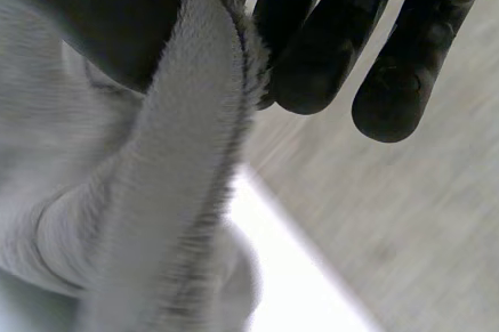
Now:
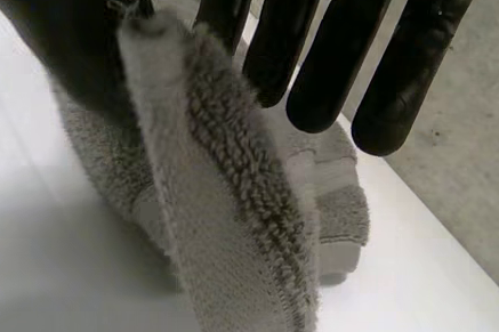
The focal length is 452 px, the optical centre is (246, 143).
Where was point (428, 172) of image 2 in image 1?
[378, 292]
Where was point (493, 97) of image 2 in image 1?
[441, 213]
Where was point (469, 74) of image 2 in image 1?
[416, 188]
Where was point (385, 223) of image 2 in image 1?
out of view
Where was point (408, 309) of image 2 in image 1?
out of view
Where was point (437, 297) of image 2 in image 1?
out of view
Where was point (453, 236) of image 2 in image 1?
out of view
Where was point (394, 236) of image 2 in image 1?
out of view
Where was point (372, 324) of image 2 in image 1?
out of view
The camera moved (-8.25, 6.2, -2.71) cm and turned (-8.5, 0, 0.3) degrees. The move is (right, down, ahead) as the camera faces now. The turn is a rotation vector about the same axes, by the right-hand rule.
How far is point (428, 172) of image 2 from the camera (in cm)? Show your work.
Match in image 1: (378, 292)
Lens distortion: small
Corrected for the turn = (378, 292) rotated by (8.5, 0, -0.3) degrees = (374, 220)
Parallax in x = 374 - 428 = -54 px
Pixels from centre = 374 - 246 = 128 px
Depth = (focal length * move right - pixels from centre * move ahead) / parallax = (452 * (-8.25) - 128 * (-2.71)) / (-54) = (-3729 - (-346.88)) / (-54) = -3382.12 / (-54) = 62.6 cm
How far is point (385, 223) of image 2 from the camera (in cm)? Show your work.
Match in image 1: out of view, so can't triangulate
Estimated depth: about 48.9 cm
